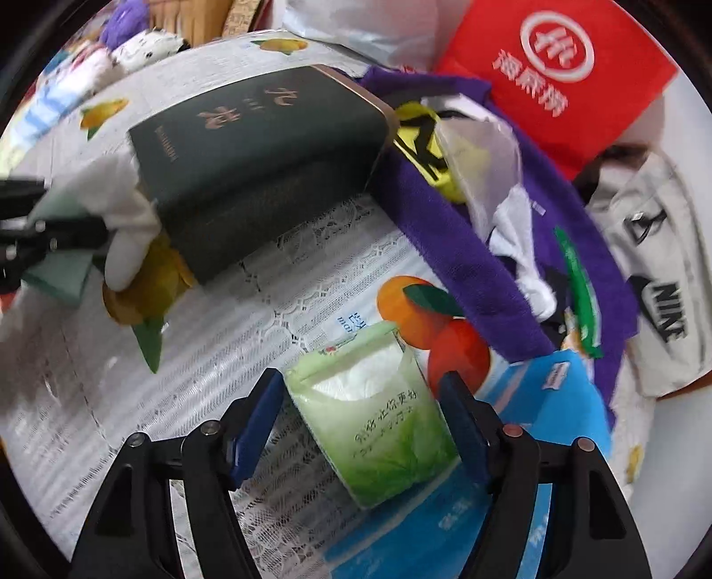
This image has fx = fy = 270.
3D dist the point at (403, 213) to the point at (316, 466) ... 146 millimeters.
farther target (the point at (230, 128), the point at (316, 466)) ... The point at (316, 466).
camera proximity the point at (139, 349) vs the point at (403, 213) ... The point at (139, 349).
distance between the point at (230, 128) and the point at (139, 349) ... 111 millimeters.
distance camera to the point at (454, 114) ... 185 millimeters.
